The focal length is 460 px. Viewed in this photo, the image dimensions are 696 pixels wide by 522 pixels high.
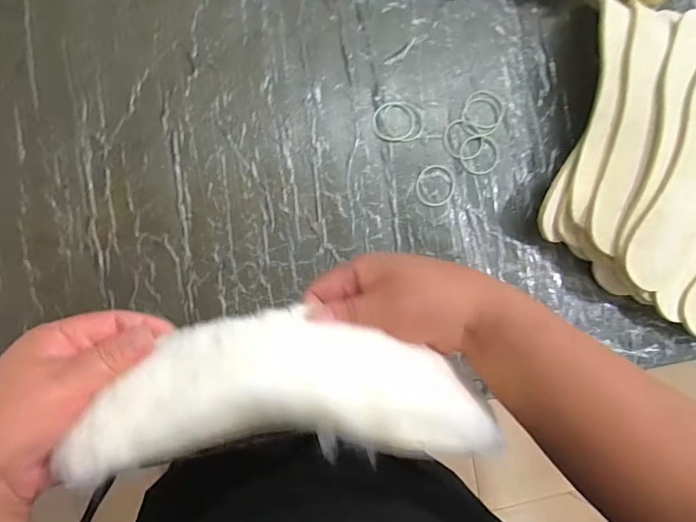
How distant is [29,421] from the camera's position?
23.5 centimetres

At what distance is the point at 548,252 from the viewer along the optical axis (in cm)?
48.2

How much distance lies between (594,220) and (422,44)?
0.805 ft

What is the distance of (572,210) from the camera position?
448 millimetres

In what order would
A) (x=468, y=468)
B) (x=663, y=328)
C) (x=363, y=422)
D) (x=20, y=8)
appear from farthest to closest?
(x=468, y=468) > (x=663, y=328) > (x=20, y=8) > (x=363, y=422)

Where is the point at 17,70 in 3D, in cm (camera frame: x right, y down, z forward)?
(-30.4, -17.5, 42.5)

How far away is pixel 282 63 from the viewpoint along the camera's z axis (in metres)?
0.459

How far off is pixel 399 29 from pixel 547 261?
0.282 metres

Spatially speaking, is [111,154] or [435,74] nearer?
[111,154]

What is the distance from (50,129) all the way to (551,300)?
20.09 inches

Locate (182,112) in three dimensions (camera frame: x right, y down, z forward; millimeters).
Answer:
(-159, -142, 443)

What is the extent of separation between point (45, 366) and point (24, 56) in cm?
33.2

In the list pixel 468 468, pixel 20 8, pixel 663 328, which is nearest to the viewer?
pixel 20 8

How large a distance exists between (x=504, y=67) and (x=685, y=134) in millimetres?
179

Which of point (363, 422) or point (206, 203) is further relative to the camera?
point (206, 203)

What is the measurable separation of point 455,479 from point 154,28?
55.7 cm

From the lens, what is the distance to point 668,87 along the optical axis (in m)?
0.442

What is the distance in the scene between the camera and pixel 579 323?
0.478 meters

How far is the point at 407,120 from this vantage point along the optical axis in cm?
47.1

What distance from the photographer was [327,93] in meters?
0.463

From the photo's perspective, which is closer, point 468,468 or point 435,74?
point 435,74

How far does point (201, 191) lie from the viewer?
440 mm

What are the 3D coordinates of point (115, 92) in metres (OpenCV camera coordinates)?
(-0.219, -0.158, 0.435)
